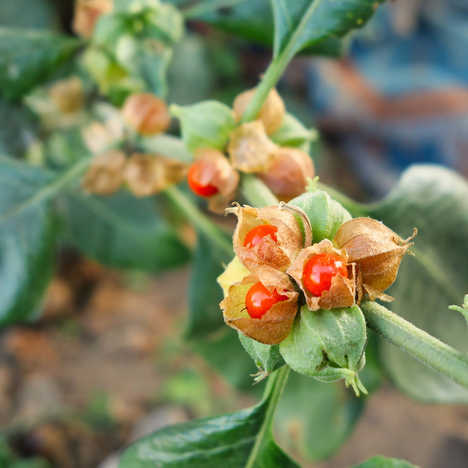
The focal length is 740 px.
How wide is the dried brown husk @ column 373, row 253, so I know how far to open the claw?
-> 1.2 cm
